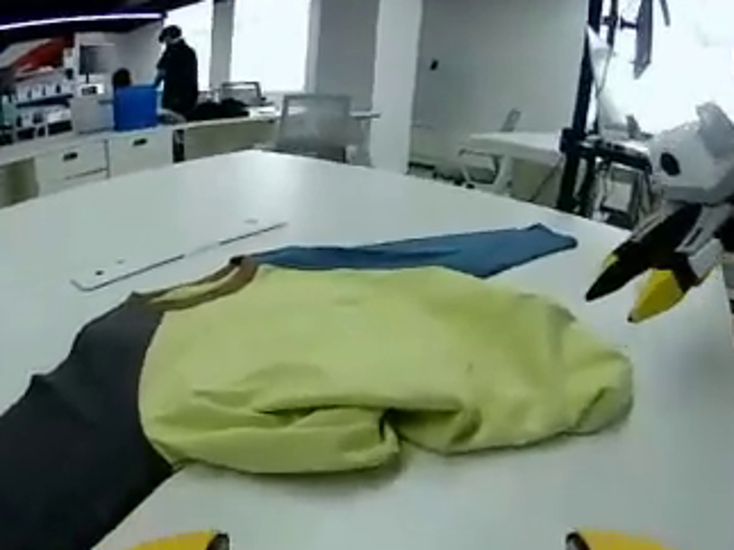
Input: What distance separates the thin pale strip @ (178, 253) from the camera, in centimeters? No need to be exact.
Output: 53 cm
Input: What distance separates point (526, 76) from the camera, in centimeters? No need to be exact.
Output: 450 cm
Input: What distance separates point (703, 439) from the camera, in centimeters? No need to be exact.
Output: 26 cm
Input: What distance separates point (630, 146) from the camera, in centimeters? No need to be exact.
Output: 86 cm
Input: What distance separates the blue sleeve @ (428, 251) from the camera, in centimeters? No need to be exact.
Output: 56 cm
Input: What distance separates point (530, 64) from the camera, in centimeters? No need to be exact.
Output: 444 cm
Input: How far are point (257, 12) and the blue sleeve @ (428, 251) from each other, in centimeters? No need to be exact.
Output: 611 cm
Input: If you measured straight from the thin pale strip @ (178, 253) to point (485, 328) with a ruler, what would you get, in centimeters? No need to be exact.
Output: 36 cm
